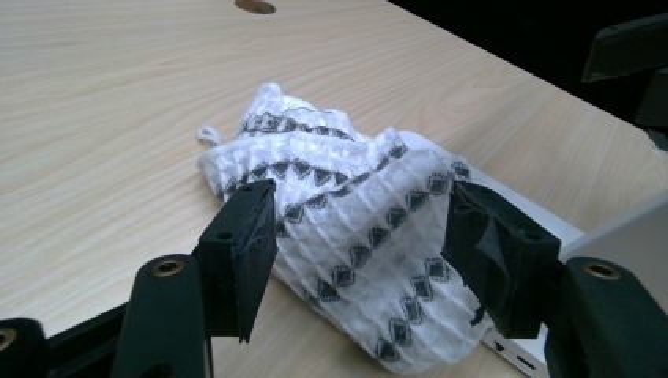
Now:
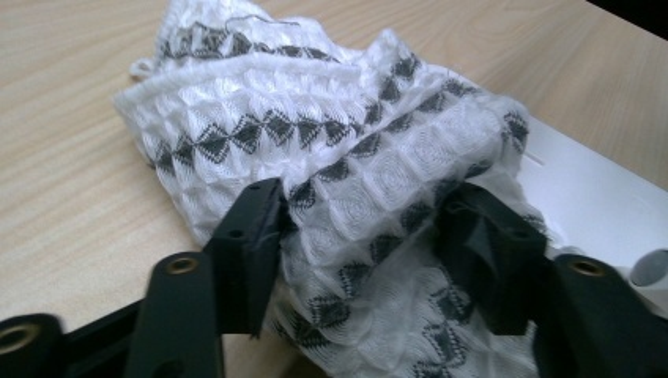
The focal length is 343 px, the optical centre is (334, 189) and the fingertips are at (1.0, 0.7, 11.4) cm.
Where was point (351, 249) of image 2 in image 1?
[335, 253]
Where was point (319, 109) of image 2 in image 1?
[332, 164]
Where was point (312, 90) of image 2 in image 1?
[330, 154]
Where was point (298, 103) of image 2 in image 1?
[318, 159]
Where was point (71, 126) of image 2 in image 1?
[155, 166]
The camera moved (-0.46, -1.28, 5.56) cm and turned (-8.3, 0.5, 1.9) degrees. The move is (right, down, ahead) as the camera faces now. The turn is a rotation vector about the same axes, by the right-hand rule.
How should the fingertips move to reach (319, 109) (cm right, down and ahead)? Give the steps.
In image 1: (332, 164)
Lens distortion: small
Without the rotation = (332, 164) rotated by (8.3, -0.5, -1.9) degrees = (327, 113)
Disparity in x = 327 - 319 = 8 px, too small to triangulate
Depth: about 10.4 cm
Right of the camera = (x - centre x) * depth / focal length = (319 - 334) * 10.4 / 343 = -0.5 cm
Down from the camera = (y - centre y) * depth / focal length = (109 - 189) * 10.4 / 343 = -2.4 cm
From the fingertips = (right, down, depth) - fingertips = (-0.5, -2.4, 10.4) - (1.0, 0.7, 11.4) = (-1.5, -3.1, -1.0) cm
Is that point where the fingertips would close? no
